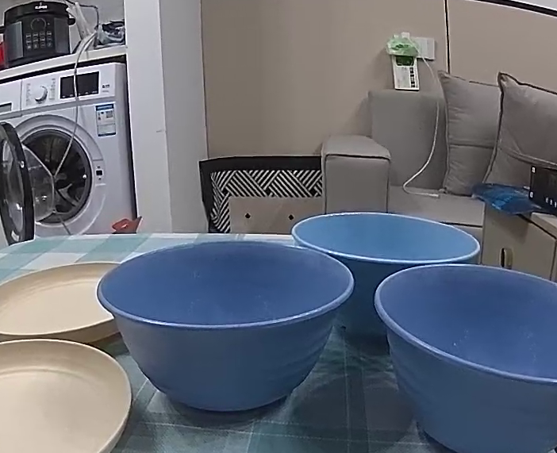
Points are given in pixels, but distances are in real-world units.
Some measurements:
(1) How far apart, point to point, are the spot at [62, 12] and the spot at [281, 47]? No need to be exact. Use a full sentence.
Solution: The real-world distance between the spot at [62, 12] and the spot at [281, 47] is approximately 88 cm.
(2) How far apart, point to point, are the spot at [200, 97] and the spot at [278, 239]? No need to be exact. Use a full sentence.
Solution: The real-world distance between the spot at [200, 97] and the spot at [278, 239] is approximately 143 cm.
(3) How far apart, point to point, are the spot at [240, 448] and the spot at [451, 351]? No need to be exact. Use a full sentence.
Solution: The real-world distance between the spot at [240, 448] and the spot at [451, 351] is approximately 16 cm.
(4) I want to know how far the spot at [131, 441] is from the camera. No need to be exact. Use a full sentence.
Solution: The spot at [131, 441] appears at a camera distance of 25 cm.
(5) How far back from the lens is the spot at [451, 351]? No need to be exact. Use a full sentence.
Solution: The spot at [451, 351] lies at roughly 32 cm from the camera.
